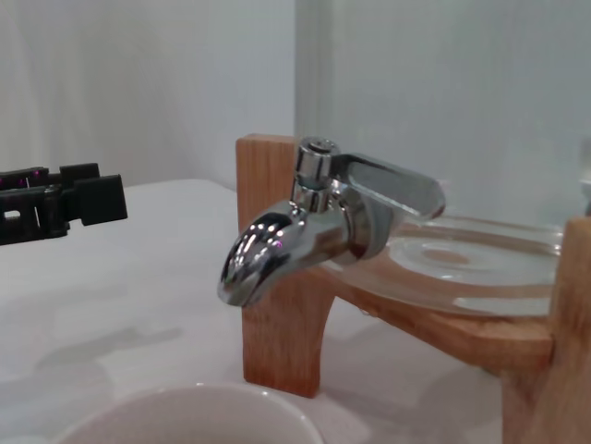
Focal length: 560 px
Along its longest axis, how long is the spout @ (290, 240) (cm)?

Approximately 4.8 cm.

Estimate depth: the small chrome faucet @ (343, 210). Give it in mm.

Approximately 200 mm.

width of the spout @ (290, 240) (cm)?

Approximately 2.2 cm.

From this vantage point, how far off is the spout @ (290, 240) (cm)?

Approximately 19.1 cm.

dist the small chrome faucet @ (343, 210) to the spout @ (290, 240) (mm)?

Approximately 24 mm.

